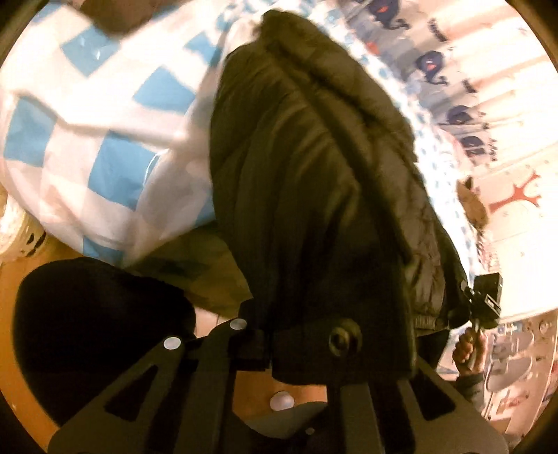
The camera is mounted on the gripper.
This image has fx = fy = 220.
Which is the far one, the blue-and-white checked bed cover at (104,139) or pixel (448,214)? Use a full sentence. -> In this photo, of the blue-and-white checked bed cover at (104,139) and pixel (448,214), the more distant one is pixel (448,214).
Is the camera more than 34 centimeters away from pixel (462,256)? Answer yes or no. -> yes
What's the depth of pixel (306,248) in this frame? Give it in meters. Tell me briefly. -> Looking through the camera, pixel (306,248) is about 0.080 meters away.
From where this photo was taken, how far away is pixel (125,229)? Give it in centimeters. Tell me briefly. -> Pixel (125,229) appears at a camera distance of 14.6 centimeters.
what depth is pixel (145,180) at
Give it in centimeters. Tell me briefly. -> Pixel (145,180) lies at roughly 14.9 centimeters from the camera.
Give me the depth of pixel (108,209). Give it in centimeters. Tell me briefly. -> From the lens, pixel (108,209) is about 13.5 centimeters away.
